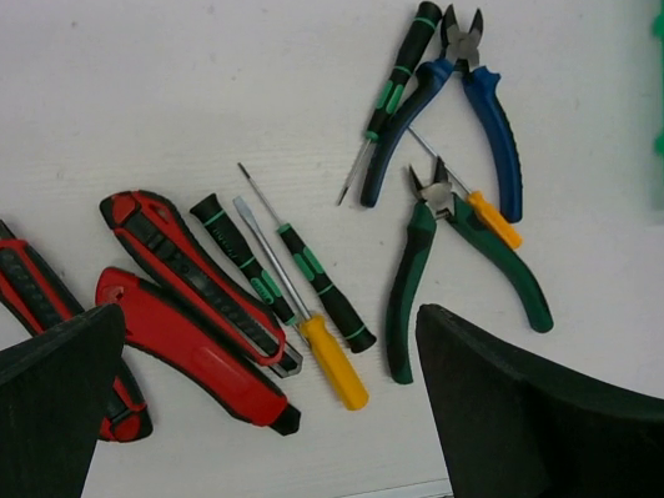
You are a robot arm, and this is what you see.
In a coordinate system for this image where y increases upward, would the yellow screwdriver at <486, 210> get a lower y value than the blue pliers at <461, 46>?
(A) no
(B) yes
(B) yes
For a narrow frame that holds only half the photo, left or right, which half should go in so the yellow screwdriver at <486, 210> is excluded?
(A) right
(B) left
(B) left
When the gripper slides sideways to push the short screwdriver at <427, 16>, which side of the gripper leads, left or right, from the camera's view?
(A) left
(B) right
(B) right
With scissors working up from the picture's bottom, which of the short screwdriver at <427, 16> or the yellow-handled screwdriver at <341, 375> do they reach first?
(A) the yellow-handled screwdriver
(B) the short screwdriver
(A) the yellow-handled screwdriver
Switching this landscape shot to portrait by rotating it 90 degrees to the left, is the yellow screwdriver at <486, 210> below or above the yellow-handled screwdriver at <341, 375>?
(A) below
(B) above
(B) above
Moving the blue pliers at <461, 46> away from the photo's centre by pulling: which side is the puller on, left or right?
(A) left
(B) right
(B) right
